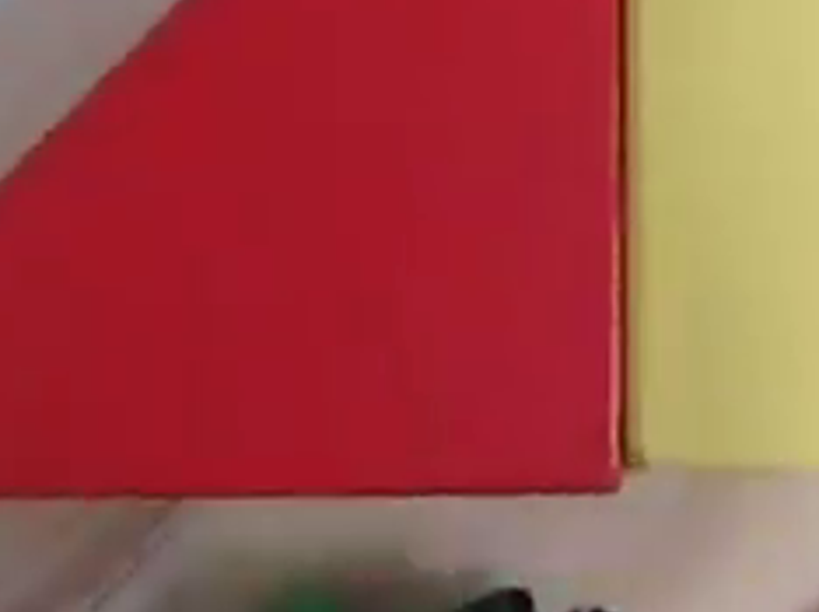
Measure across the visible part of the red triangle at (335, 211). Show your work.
Physical span ≈ 4.8 cm
Edge pixels: (155, 31), (608, 483)
Span in the image = √((608 − 155)² + (483 − 31)²) = 640 px
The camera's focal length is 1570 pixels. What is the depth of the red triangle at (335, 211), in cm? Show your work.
Distance from the camera = focal length × physical span / span in the image = 1570 × 4.8 / 640 = 11.8 cm
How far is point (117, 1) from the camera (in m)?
0.118
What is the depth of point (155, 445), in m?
0.120
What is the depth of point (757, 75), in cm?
12.0
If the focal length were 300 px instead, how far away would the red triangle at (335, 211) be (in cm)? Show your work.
Distance from the camera = focal length × physical span / span in the image = 300 × 4.8 / 640 = 2.2 cm
